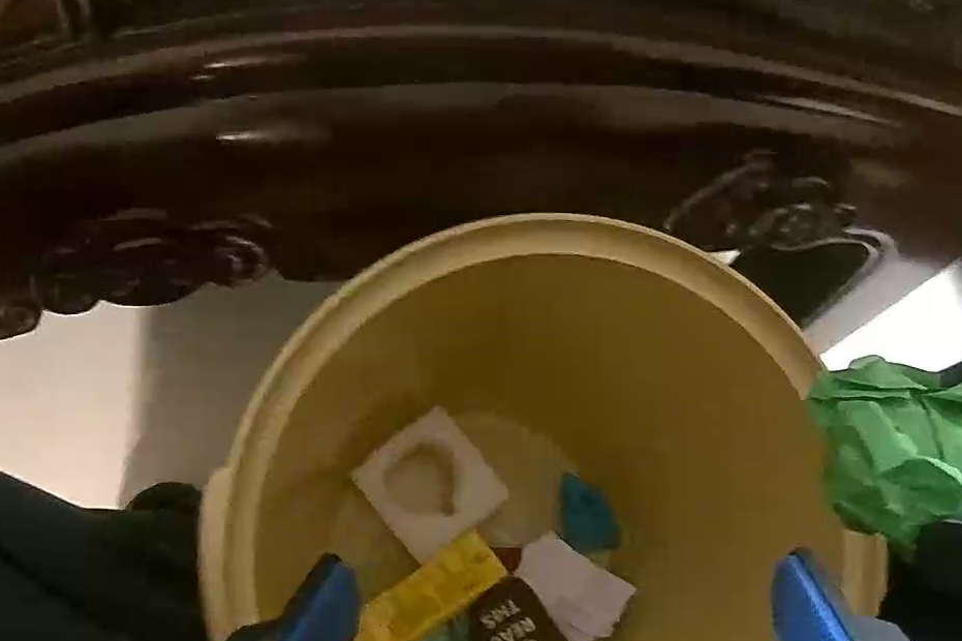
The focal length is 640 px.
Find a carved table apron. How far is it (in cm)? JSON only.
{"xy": [409, 17], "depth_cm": 17.7}
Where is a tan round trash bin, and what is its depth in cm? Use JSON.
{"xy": [699, 378], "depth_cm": 34.2}
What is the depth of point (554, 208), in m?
0.276
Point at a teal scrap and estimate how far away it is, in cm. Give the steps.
Position in the image: (590, 518)
Opposite edges: (588, 483), (588, 555)
Apparent size = 555 - 483 = 72 px
True size ≈ 5.6 cm
Depth = focal length · true size / apparent size = 640 · 5.6 / 72 = 49.8 cm
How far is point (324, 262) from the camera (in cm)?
24.9
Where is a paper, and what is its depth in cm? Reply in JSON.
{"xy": [900, 456], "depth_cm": 13.6}
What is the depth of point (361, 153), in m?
0.215
